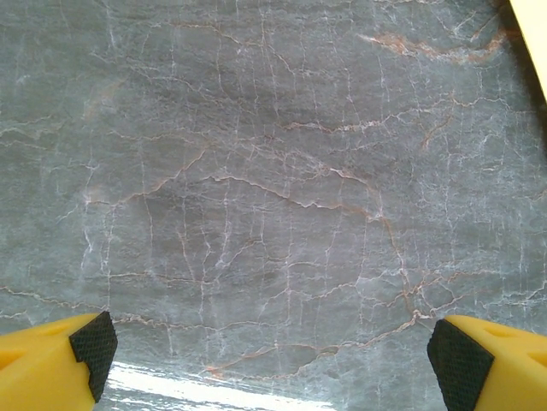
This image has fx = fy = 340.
<question>I need to know which of the spot at column 183, row 311 and the spot at column 511, row 330 is farther from the camera.
(1) the spot at column 511, row 330
(2) the spot at column 183, row 311</question>
<answer>(2) the spot at column 183, row 311</answer>
<question>The spot at column 189, row 330 — depth?
(1) 88 mm
(2) 169 mm
(3) 46 mm
(4) 24 mm</question>
<answer>(2) 169 mm</answer>
<question>what is distance of the spot at column 455, row 389 to the camera
(1) 83 mm
(2) 54 mm</question>
<answer>(1) 83 mm</answer>
